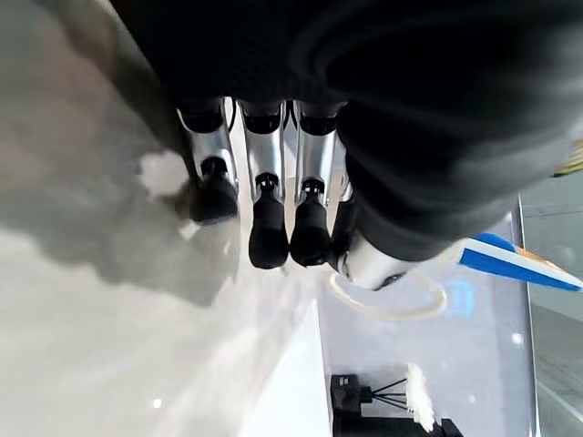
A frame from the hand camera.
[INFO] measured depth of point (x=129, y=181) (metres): 0.092
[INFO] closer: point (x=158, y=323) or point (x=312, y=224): point (x=158, y=323)
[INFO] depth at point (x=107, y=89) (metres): 0.085
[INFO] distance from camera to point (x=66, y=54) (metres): 0.073
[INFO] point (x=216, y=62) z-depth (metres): 0.066
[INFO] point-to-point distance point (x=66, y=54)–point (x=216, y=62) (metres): 0.042
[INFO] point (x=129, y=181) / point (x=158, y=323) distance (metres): 0.050
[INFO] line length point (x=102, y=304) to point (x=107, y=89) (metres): 0.063
